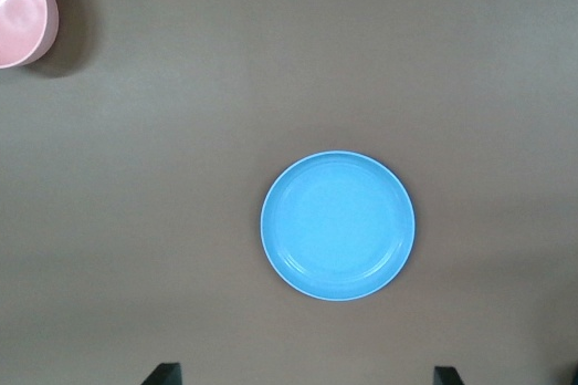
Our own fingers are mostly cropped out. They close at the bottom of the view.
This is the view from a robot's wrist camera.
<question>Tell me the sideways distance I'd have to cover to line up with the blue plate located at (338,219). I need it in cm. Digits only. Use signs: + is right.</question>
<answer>+1.3</answer>
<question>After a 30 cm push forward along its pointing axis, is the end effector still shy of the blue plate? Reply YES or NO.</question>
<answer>YES</answer>
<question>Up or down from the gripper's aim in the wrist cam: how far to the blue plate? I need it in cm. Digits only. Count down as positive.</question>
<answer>-1.4</answer>
